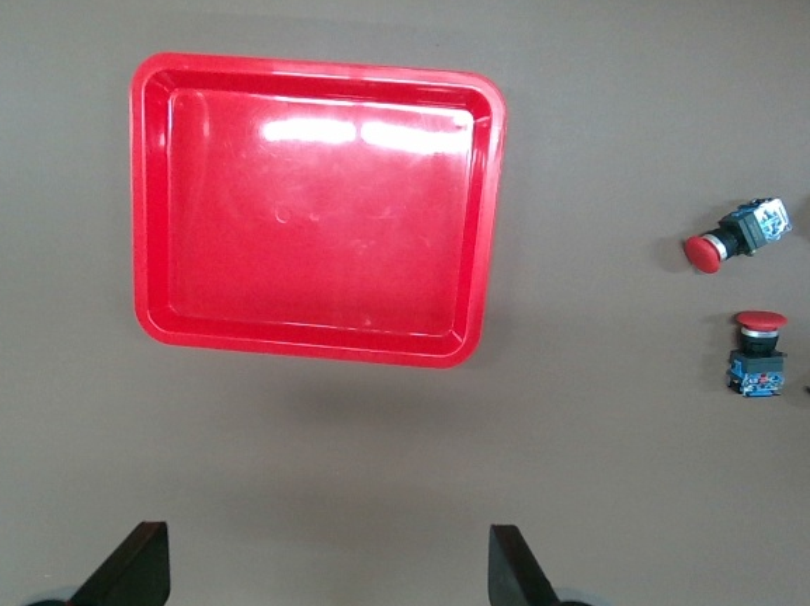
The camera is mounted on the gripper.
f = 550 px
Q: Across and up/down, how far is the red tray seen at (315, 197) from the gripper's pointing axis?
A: left by 0.038 m, then up by 0.157 m
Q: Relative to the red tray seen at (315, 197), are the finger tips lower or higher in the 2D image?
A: lower
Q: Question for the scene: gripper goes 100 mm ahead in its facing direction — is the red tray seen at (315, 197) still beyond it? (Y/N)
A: Y
